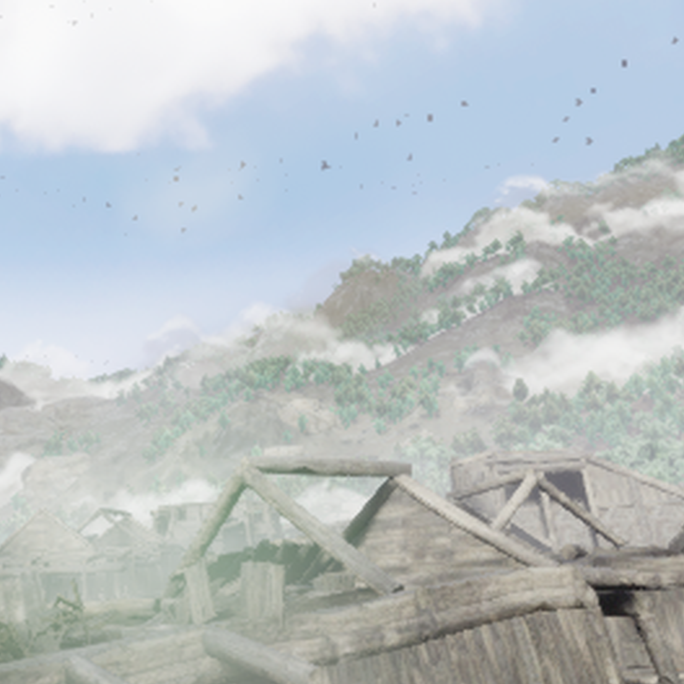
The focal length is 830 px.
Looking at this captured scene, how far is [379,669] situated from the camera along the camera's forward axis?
15.1 m

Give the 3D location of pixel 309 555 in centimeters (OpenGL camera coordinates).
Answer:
(-123, -613, -2460)

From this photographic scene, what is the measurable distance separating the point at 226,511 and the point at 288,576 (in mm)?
4645

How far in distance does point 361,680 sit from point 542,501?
35591mm

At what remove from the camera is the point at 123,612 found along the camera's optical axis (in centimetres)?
1886

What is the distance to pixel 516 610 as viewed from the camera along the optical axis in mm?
17742

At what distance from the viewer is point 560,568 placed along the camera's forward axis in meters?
19.1

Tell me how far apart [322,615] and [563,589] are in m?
6.42

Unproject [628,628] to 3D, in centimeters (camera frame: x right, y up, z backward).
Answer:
(772, -816, -2670)

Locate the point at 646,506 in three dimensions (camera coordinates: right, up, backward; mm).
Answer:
(15696, -8851, -50463)

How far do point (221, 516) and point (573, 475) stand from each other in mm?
34155

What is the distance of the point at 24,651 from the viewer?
483 inches

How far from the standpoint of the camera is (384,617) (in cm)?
1552

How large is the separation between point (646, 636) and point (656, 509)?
31.5 metres

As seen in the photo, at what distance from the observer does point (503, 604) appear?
17.5 metres

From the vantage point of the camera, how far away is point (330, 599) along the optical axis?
1517 centimetres

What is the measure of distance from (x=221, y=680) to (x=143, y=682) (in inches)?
52.0

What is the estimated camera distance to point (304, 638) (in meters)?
14.2
